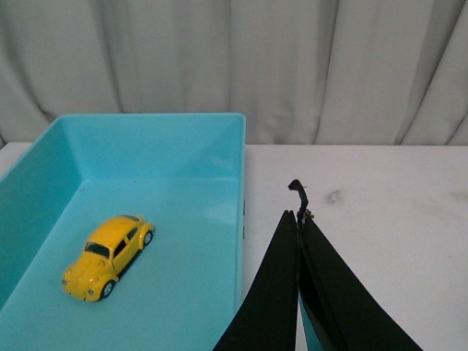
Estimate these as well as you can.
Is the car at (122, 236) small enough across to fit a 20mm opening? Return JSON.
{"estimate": false}
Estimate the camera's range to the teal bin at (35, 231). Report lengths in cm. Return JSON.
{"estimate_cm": 40.5}
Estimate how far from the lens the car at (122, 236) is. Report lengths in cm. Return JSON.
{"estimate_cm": 37.9}
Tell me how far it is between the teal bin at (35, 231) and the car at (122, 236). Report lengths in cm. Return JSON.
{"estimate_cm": 11.1}
